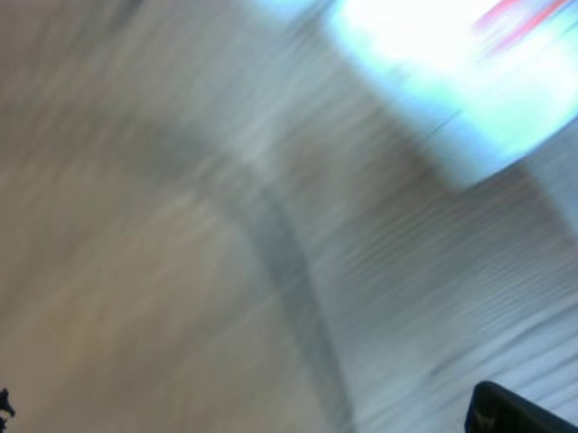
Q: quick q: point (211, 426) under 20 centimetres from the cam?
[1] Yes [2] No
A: [2]
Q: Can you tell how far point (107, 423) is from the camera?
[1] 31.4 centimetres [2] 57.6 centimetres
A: [1]
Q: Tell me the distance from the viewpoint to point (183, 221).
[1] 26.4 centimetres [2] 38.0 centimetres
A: [1]
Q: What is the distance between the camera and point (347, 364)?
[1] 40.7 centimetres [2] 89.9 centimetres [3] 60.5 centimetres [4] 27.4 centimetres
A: [4]
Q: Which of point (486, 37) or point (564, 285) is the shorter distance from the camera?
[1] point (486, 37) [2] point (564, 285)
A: [1]
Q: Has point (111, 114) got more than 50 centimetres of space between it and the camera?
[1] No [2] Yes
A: [1]
